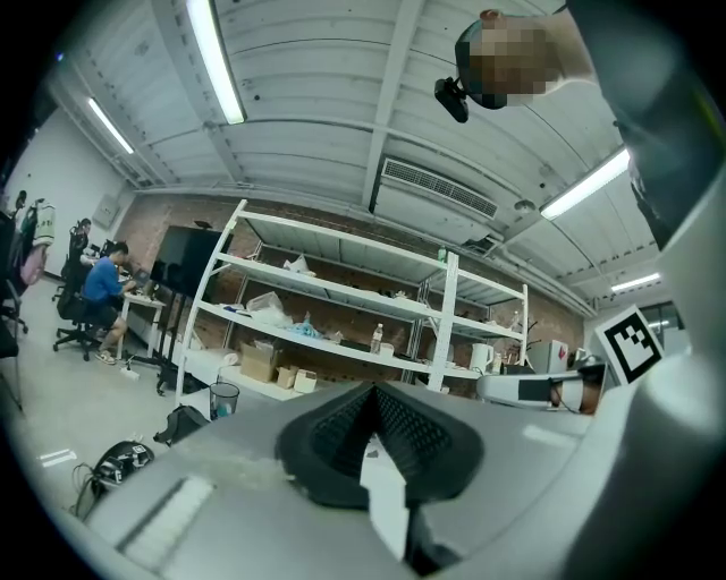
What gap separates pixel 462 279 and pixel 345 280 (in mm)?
1132

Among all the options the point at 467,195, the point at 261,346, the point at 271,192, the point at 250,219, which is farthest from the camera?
the point at 271,192

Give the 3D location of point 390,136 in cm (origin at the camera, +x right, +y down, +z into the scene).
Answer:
(21.8, -142.7, 120.7)

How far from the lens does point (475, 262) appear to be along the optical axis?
2.057 metres

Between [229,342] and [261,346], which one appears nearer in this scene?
[261,346]

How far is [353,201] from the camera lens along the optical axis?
211.1 cm

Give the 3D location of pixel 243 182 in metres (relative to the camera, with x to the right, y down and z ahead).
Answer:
(-1.670, -1.515, 1.774)

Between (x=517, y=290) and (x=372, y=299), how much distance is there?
2396mm

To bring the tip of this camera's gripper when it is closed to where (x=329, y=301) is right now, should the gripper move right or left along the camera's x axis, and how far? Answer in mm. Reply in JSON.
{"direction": "left", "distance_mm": 387}

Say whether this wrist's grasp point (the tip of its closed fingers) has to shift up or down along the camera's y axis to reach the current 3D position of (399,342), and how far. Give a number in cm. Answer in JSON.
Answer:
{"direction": "down", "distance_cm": 45.2}

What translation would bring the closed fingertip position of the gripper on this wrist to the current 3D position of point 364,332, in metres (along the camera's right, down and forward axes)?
(-0.027, 0.338, 1.599)

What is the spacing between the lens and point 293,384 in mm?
1112

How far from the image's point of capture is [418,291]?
1.837m

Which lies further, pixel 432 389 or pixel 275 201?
pixel 275 201

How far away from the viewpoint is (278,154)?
60.67 inches

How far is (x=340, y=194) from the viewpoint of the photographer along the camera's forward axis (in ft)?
6.714

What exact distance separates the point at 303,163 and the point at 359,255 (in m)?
1.373

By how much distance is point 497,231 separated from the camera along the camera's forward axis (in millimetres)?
1859

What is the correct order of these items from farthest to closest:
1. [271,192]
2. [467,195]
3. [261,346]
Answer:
[271,192]
[467,195]
[261,346]

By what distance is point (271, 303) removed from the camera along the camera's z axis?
1.169 metres

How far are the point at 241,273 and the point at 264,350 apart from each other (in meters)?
1.157

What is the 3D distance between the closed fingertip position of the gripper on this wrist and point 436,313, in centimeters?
120.4

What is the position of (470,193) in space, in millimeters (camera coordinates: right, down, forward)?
(971, -951, 1319)

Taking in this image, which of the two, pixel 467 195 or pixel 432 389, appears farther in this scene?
pixel 467 195

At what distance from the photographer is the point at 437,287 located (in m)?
1.767

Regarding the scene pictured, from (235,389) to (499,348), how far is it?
9.227 feet

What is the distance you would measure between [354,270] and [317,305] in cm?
54.0
